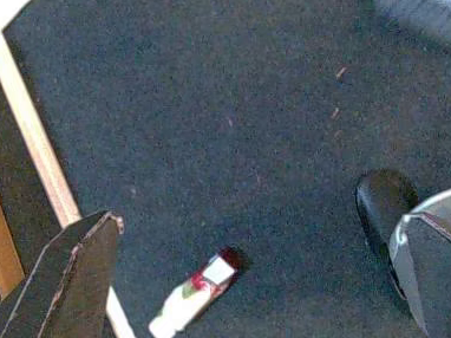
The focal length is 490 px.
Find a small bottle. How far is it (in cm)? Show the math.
Position in the image: (197, 293)
Edges: (153, 334), (237, 253)
Apparent span = √((237 - 153)² + (334 - 253)²) = 117 px
Real span ≈ 16.4 cm
Depth = focal length × real span / apparent span = 490 × 16.4 / 117 = 68.7 cm
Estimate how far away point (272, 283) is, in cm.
64.5
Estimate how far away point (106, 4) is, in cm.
71.1
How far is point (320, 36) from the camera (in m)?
0.64
